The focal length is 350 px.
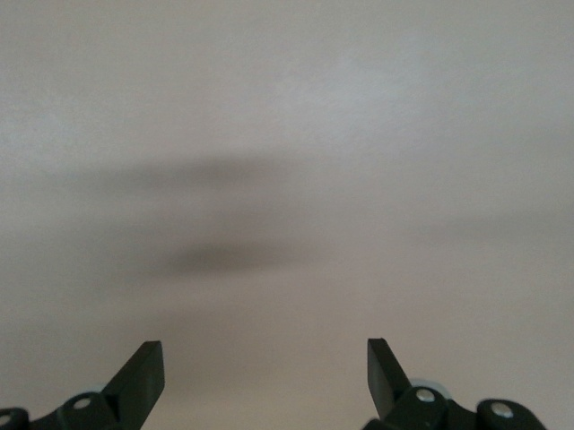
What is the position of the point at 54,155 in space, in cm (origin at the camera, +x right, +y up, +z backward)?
(-25.5, 6.6, -37.3)

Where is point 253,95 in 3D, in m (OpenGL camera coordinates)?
(-0.037, 0.126, -0.361)

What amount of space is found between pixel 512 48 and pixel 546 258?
0.24m

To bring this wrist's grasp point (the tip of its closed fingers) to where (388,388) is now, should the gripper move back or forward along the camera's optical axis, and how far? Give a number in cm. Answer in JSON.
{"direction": "back", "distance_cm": 4.9}

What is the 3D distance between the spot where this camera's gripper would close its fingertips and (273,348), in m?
0.28

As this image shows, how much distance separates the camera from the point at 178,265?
404mm

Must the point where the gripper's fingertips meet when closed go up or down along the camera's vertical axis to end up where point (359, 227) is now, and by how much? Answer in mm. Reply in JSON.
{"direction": "up", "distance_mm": 47}

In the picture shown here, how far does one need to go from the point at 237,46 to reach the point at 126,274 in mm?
284

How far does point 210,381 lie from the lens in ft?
1.44

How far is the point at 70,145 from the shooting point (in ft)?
1.22

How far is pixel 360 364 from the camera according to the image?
1.430 feet

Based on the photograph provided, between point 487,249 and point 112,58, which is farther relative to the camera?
point 487,249

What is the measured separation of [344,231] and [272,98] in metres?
0.17

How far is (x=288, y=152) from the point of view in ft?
1.23

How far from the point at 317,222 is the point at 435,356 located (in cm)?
23.3

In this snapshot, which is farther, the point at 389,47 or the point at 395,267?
the point at 395,267

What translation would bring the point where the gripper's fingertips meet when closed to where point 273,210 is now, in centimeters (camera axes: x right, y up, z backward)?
(-0.6, 6.7, -22.5)

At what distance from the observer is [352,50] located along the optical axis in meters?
0.35

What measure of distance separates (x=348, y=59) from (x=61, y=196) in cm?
34.5

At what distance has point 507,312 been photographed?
42.1 cm

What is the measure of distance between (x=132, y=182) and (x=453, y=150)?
35.3 centimetres

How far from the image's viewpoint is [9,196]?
0.38 metres

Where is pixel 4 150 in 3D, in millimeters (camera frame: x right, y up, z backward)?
(-308, 72, -371)

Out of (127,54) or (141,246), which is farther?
(141,246)

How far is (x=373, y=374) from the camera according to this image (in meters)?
0.14
